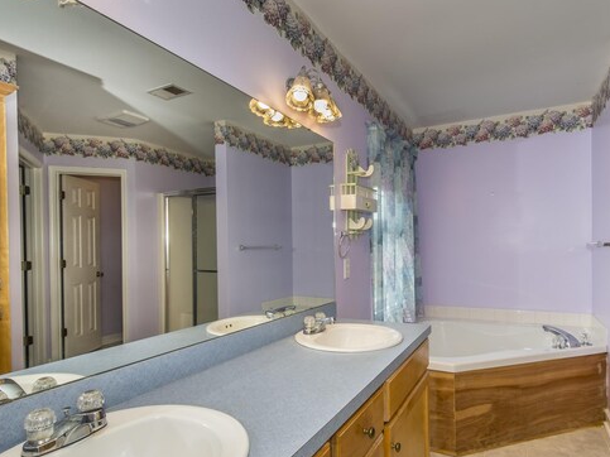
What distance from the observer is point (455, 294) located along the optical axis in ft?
11.2

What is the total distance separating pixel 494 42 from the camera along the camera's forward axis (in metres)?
2.12

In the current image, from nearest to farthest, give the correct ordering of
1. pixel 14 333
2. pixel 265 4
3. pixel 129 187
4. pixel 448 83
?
pixel 14 333 → pixel 129 187 → pixel 265 4 → pixel 448 83

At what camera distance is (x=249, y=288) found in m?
1.55

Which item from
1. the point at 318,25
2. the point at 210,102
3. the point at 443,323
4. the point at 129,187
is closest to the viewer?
the point at 129,187

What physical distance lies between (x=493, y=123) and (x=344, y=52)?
179 cm

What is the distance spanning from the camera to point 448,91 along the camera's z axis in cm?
279

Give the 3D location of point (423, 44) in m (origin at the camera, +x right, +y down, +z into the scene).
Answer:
(0.69, -1.06, 2.17)

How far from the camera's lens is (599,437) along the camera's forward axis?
7.22ft

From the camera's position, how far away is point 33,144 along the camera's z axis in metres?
0.90

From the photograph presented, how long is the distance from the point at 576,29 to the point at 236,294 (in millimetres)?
2246

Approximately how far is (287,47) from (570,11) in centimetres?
142

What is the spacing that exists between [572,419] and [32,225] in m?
3.02

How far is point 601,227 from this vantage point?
2.55 meters

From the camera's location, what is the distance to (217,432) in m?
0.76

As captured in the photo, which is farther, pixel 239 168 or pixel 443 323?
pixel 443 323

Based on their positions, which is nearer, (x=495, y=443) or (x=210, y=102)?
(x=210, y=102)

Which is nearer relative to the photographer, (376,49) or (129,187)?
(129,187)

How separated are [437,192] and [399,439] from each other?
105 inches

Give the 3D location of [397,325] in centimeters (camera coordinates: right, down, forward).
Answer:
(45, 47, 177)

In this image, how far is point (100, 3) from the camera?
1.06 meters

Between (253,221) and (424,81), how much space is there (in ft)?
5.87

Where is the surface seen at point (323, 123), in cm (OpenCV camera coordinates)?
(11, -58, 210)
